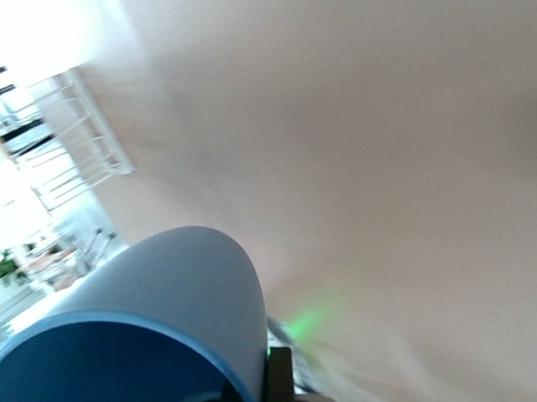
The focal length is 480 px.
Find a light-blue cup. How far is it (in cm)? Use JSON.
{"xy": [165, 322], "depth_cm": 11.4}
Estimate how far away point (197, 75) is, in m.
0.61
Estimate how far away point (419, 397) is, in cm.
70.6
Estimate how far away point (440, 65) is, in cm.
35.6
